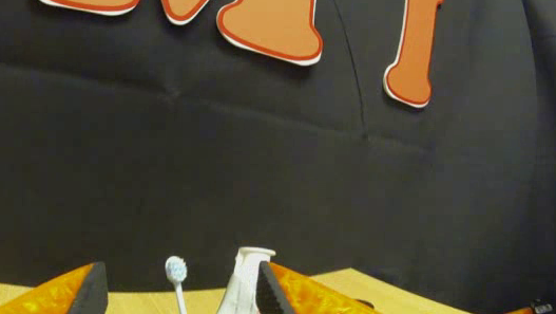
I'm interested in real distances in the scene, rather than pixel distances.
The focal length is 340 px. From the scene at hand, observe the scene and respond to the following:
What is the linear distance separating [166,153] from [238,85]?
13.8cm

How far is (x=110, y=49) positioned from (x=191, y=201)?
240 mm

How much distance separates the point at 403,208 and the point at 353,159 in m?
0.24

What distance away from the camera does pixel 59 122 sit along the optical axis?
31.1 centimetres

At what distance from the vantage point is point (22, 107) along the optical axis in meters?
0.28

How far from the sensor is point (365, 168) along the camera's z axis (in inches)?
23.81

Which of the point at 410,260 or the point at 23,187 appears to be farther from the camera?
the point at 410,260

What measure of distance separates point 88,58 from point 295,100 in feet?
0.95

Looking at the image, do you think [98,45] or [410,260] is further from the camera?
[410,260]

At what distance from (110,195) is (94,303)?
28.8cm

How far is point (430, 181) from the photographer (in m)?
0.76

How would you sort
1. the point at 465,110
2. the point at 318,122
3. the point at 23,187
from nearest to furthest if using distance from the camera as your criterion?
the point at 23,187 < the point at 318,122 < the point at 465,110

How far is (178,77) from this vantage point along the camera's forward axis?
0.38 m

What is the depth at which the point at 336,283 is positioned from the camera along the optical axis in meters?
0.61

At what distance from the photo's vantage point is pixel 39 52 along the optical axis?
0.28 m

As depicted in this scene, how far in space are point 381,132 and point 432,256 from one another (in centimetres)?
42.0

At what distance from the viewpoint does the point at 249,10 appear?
1.334 ft

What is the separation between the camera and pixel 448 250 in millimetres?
740

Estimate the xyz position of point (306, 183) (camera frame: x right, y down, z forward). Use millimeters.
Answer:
(46, 47, 530)

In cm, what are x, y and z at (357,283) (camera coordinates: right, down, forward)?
(17.4, 28.5, 63.0)

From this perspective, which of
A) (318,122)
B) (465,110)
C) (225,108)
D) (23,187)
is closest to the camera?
(23,187)

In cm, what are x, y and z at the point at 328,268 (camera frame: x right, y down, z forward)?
(10.9, 24.2, 62.7)

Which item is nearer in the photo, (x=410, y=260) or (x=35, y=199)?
(x=35, y=199)
